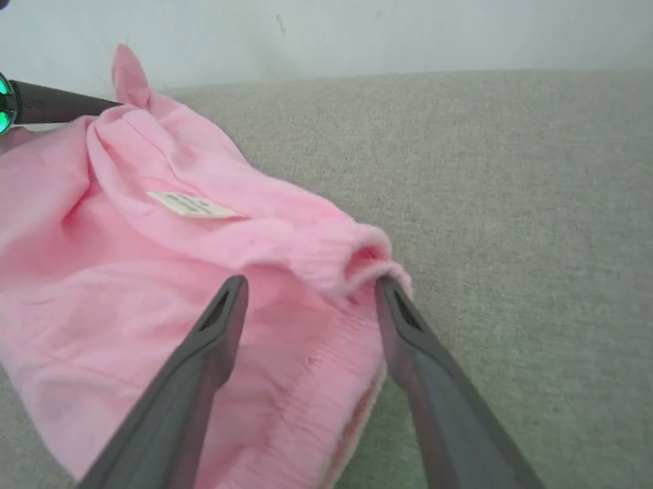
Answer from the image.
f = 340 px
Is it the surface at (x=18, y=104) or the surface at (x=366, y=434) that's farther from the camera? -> the surface at (x=18, y=104)
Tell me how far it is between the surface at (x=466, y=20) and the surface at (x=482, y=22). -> 15 mm
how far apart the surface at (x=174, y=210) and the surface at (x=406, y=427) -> 132 mm
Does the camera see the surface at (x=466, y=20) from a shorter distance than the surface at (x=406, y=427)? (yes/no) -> no
